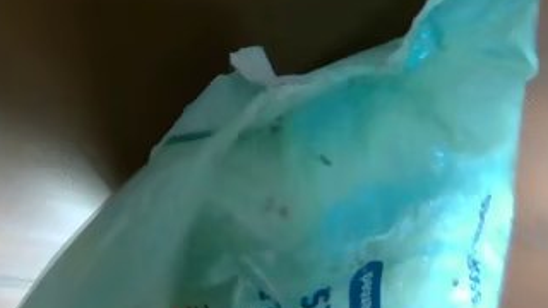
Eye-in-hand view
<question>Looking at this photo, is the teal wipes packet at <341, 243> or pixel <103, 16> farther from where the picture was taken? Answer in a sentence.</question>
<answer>The more distant is the teal wipes packet at <341, 243>.</answer>
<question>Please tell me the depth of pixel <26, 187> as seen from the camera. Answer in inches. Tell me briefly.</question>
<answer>3.1 in.</answer>
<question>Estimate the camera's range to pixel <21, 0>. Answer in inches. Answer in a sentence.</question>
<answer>It's about 2.5 in away.</answer>
